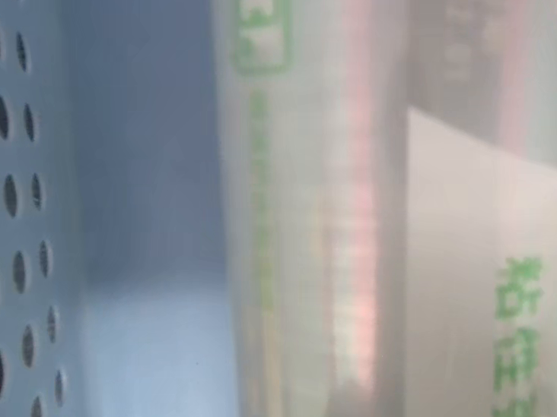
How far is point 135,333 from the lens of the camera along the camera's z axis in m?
0.159

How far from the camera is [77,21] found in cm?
15.2

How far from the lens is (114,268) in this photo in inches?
6.20

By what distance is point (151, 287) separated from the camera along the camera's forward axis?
0.159 m

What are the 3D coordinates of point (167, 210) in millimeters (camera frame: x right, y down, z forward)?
(-30, 1, 159)

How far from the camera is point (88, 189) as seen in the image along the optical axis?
155mm

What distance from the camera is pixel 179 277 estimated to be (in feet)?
0.527

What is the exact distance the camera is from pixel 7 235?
114 millimetres

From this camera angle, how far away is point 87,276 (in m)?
0.156

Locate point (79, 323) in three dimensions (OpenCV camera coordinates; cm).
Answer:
(-5.1, 2.9, 15.3)

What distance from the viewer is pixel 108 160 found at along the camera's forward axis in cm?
15.5
